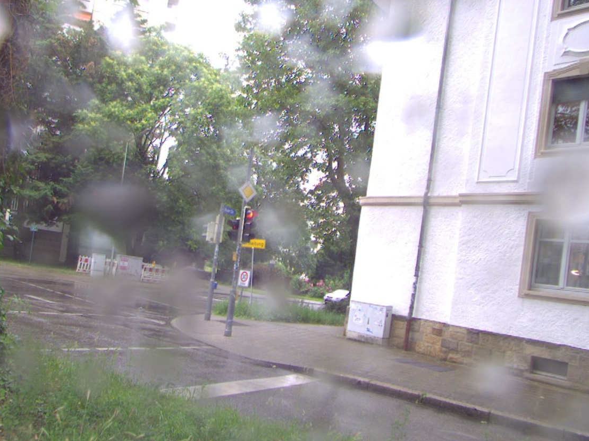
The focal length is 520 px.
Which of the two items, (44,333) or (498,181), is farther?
(498,181)

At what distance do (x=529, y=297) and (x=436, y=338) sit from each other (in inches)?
94.3

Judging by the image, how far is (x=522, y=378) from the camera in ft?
38.0

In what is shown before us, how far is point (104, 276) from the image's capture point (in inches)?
1230

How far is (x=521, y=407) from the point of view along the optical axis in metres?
8.48

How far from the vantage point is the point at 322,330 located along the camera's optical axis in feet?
53.3

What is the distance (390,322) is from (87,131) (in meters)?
24.4

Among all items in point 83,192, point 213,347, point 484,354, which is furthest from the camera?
point 83,192

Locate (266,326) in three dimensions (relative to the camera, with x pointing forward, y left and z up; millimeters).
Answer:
(15640, 863, -3096)

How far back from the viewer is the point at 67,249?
4496cm

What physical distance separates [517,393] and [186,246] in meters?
41.7

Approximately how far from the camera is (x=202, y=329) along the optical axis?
13498 mm

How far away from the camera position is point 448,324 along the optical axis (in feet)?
42.1

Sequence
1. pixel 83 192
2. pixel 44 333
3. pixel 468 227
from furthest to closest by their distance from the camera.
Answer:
pixel 83 192 > pixel 468 227 > pixel 44 333

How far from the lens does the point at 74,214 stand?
37.6m

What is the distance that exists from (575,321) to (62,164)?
2949 centimetres

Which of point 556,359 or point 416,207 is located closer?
point 556,359

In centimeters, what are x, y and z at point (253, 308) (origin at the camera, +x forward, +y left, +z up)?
(1842, 146, -300)

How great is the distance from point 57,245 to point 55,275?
19.9 metres

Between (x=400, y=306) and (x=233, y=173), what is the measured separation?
2397cm

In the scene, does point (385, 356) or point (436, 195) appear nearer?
point (385, 356)

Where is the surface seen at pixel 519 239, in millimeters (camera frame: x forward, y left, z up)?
(12251, -4921, -430)

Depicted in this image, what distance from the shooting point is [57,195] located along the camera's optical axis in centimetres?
3098
